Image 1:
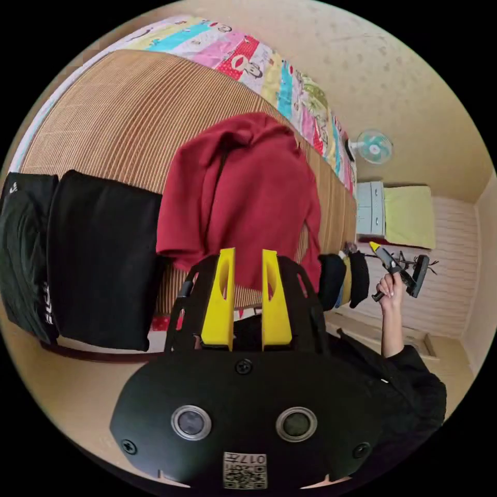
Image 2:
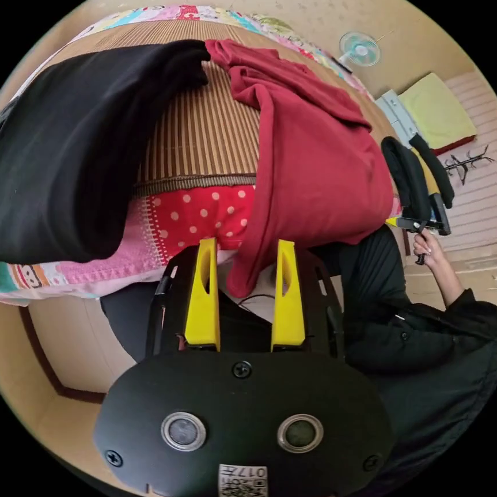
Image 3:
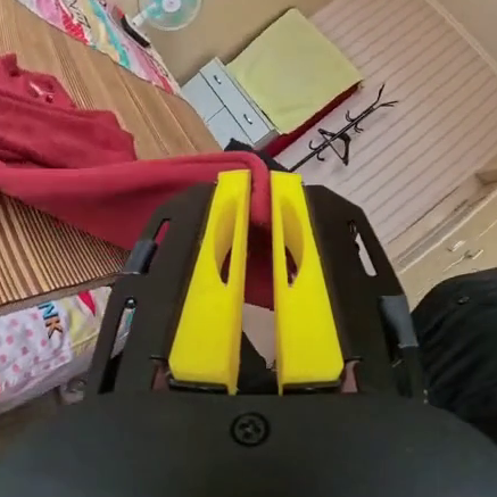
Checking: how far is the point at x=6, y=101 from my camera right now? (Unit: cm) 37.4 cm.
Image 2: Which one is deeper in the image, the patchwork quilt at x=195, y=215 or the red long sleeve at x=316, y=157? The red long sleeve.
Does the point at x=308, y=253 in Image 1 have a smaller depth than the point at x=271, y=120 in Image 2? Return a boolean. False
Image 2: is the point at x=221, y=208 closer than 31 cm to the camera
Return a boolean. True
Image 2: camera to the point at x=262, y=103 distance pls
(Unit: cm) 15.6 cm.
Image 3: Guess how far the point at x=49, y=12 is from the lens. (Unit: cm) 70.9 cm.
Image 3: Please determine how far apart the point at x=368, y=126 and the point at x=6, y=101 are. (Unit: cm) 266.0 cm.
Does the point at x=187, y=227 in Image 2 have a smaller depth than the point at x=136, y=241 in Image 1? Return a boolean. True
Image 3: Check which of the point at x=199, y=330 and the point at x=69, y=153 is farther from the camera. The point at x=69, y=153.
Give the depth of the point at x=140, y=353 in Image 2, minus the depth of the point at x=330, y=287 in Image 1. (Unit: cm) -52.6 cm.
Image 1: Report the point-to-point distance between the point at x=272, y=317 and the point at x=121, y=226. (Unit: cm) 27.3 cm.
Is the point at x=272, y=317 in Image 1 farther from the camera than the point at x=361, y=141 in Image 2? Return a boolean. False
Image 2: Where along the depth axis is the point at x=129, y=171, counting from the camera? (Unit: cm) 9.0 cm.
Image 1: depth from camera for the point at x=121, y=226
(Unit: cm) 19.0 cm.
